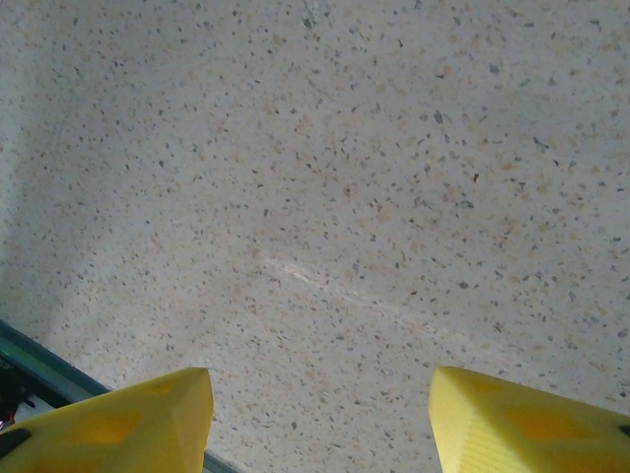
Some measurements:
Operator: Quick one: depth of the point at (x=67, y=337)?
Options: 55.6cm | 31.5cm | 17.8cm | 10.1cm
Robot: 31.5cm
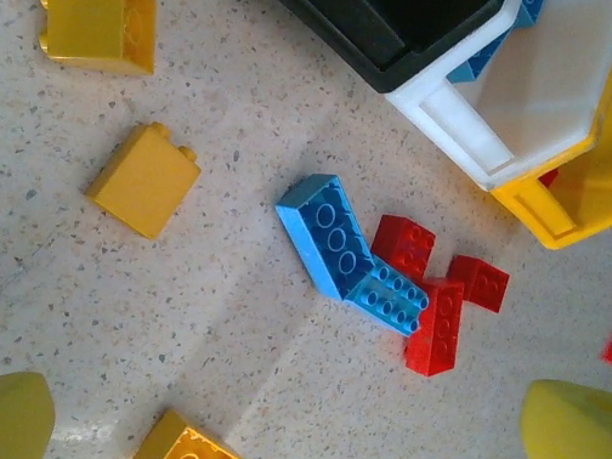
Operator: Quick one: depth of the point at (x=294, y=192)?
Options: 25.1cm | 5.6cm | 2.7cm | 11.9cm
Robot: 25.1cm
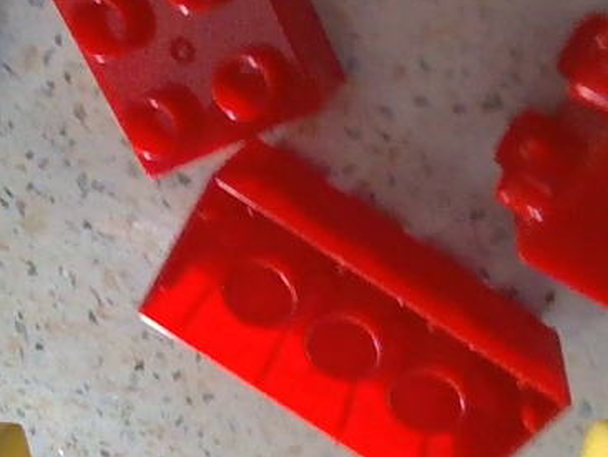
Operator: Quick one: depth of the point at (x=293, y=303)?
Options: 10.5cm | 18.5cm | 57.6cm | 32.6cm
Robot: 10.5cm
